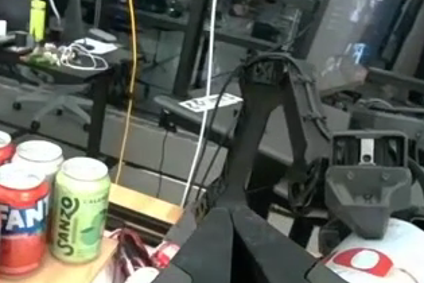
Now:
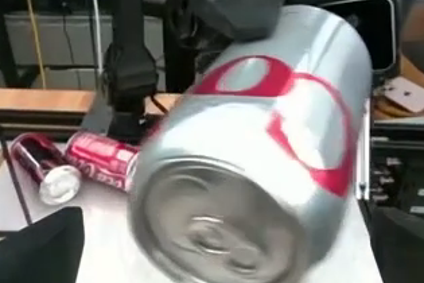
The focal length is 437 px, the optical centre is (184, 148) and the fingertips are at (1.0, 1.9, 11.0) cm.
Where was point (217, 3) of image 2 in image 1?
[348, 207]
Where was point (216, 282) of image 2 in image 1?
out of view
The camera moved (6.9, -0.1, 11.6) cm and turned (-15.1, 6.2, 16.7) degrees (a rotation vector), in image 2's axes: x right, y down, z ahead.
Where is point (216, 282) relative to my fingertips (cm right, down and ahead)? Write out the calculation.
Same point in image 1: out of view, so can't triangulate
Depth by eye ≈ 14.0 cm
Right of the camera = (x − centre x) × depth ÷ focal length = (216 − 184) × 14.0 ÷ 437 = 1.0 cm
Down from the camera = (y − centre y) × depth ÷ focal length = (282 − 148) × 14.0 ÷ 437 = 4.3 cm
Offset = (right, down, depth) − fingertips = (1.0, 4.3, 14.0) − (1.0, 1.9, 11.0) = (0.0, 2.4, 3.0) cm
Between the fingers? no
